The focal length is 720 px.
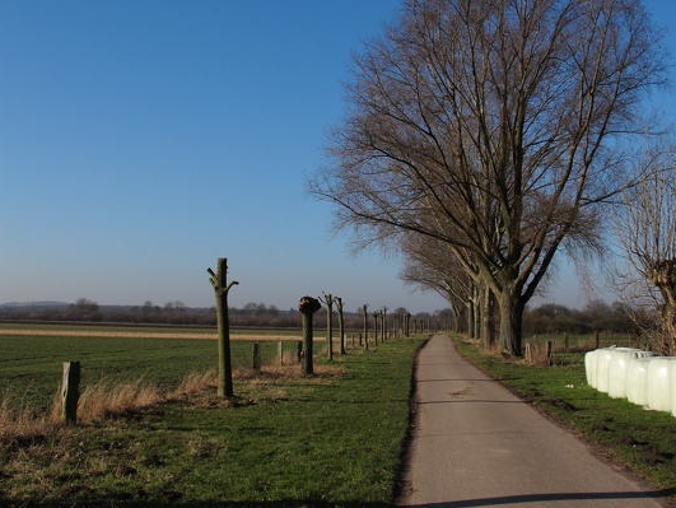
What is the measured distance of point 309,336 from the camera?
21215mm

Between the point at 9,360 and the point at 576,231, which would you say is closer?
the point at 576,231

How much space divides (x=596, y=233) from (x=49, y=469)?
2630cm

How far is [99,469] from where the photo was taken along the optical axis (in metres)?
7.89

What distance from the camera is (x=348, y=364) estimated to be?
89.3ft

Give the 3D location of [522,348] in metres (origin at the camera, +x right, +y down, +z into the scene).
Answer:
(9.29, 4.73, 35.67)

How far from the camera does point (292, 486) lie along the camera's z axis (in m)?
7.41

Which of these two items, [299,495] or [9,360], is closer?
[299,495]

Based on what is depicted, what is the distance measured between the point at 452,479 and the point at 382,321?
2112 inches

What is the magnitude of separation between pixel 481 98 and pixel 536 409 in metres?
17.6

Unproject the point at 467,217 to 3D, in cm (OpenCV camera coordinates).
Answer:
(573, -162, 3155)

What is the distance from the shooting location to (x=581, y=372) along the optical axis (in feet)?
77.0

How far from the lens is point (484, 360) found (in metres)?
30.9

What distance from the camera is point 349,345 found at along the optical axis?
46.8 m

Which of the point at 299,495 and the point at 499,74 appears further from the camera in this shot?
the point at 499,74

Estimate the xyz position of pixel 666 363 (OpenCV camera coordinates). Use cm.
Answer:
(625, 208, 1338)

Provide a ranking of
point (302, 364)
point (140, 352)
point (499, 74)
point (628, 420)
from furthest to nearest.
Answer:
point (140, 352)
point (499, 74)
point (302, 364)
point (628, 420)

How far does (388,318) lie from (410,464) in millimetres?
68456

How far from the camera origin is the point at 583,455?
941cm

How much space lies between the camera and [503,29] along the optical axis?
2814 centimetres

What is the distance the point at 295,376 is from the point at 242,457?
1198 cm

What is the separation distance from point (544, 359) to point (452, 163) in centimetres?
928

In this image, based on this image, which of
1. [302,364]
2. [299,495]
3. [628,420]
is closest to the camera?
[299,495]
